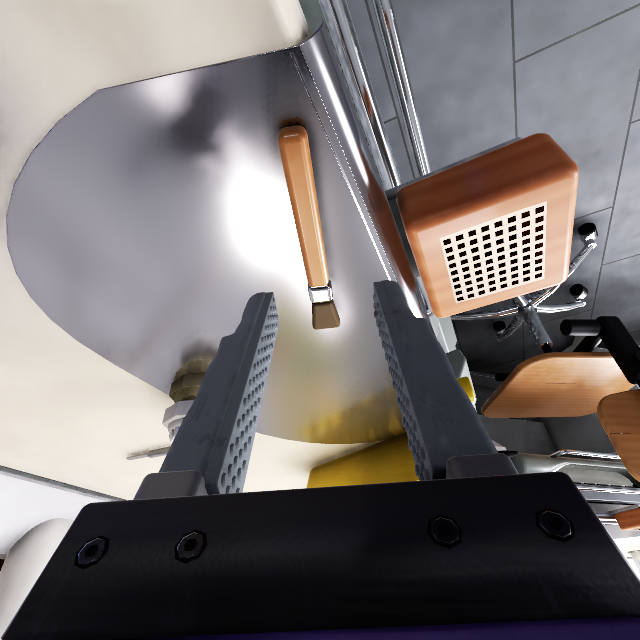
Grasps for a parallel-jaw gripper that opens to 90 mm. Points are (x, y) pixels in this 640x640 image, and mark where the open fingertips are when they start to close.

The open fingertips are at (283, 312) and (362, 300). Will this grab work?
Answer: No

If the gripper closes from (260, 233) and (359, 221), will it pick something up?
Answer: Yes

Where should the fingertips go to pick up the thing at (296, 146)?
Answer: [[284, 250], [343, 243]]

